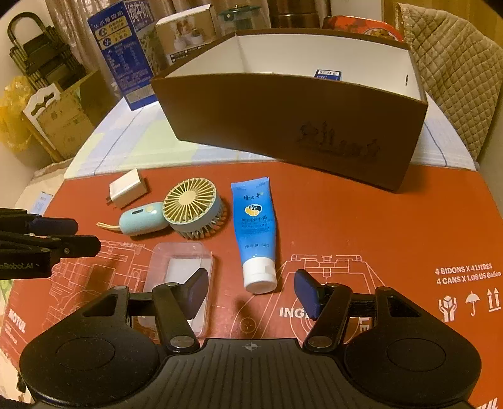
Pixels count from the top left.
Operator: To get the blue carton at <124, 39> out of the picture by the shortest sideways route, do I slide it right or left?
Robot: Left.
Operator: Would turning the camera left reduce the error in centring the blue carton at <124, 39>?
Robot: Yes.
